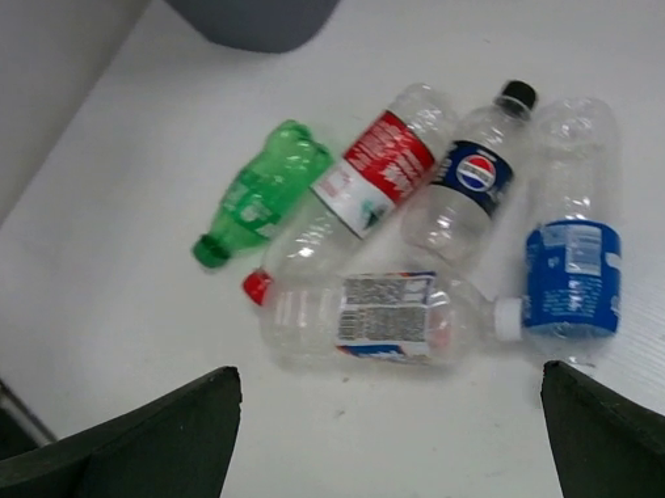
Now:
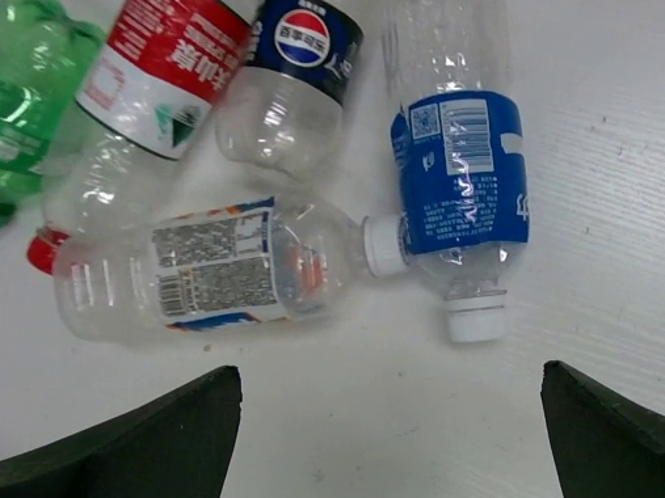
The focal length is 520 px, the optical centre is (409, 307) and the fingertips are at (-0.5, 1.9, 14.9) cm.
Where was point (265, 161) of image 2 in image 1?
[432, 248]
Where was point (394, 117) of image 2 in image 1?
[531, 232]
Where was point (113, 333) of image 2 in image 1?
[292, 347]
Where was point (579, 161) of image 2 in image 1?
[661, 286]
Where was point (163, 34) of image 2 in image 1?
[382, 158]
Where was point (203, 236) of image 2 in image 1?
[381, 287]
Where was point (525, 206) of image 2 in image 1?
[617, 307]
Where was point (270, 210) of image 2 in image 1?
[433, 278]
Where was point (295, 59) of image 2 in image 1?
[468, 184]
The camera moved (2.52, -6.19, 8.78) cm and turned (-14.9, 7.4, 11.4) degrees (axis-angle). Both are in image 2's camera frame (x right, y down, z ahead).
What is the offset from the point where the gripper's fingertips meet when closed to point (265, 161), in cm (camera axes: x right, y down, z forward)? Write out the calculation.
In image 1: (432, 248)
Lens distortion: small
Corrected for the turn = (432, 248) rotated by (14.9, -7.4, -11.4) degrees = (337, 107)
Shift in x = 337 - 265 = 72 px
Pixels from centre = 337 - 409 = -72 px
Depth = (focal length · move right - pixels from centre · move ahead) / shift = (520 · 2.52 - (-72) · 8.78) / 72 = (1310.4 - (-632.16)) / 72 = 1942.56 / 72 = 27.0 cm
Right of the camera = (x - centre x) · depth / focal length = (265 - 409) · 27.0 / 520 = -7.5 cm
Down from the camera = (y - centre y) · depth / focal length = (161 - 307) · 27.0 / 520 = -7.6 cm
Offset = (right, down, depth) - fingertips = (-7.5, -7.6, 27.0) - (-0.5, 1.9, 14.9) = (-7.0, -9.5, 12.1) cm
Is that point where the fingertips would close? no
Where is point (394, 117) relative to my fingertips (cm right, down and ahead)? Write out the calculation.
In image 1: (531, 232)
Lens distortion: small
Corrected for the turn = (531, 232) rotated by (14.9, -7.4, -11.4) degrees = (437, 71)
Shift in y = 71 - 117 = -46 px
Pixels from centre = 71 - 307 = -236 px
Depth = (focal length · move down - pixels from centre · move ahead) / shift = (520 · (-6.19) - (-236) · 8.78) / (-46) = (-3218.8 - (-2072.08)) / (-46) = -1146.72 / (-46) = 24.9 cm
Right of the camera = (x - centre x) · depth / focal length = (394 - 409) · 24.9 / 520 = -0.7 cm
Down from the camera = (y - centre y) · depth / focal length = (117 - 307) · 24.9 / 520 = -9.1 cm
Offset = (right, down, depth) - fingertips = (-0.7, -9.1, 24.9) - (-0.5, 1.9, 14.9) = (-0.2, -11.0, 10.0) cm
Is that point where the fingertips would close? no
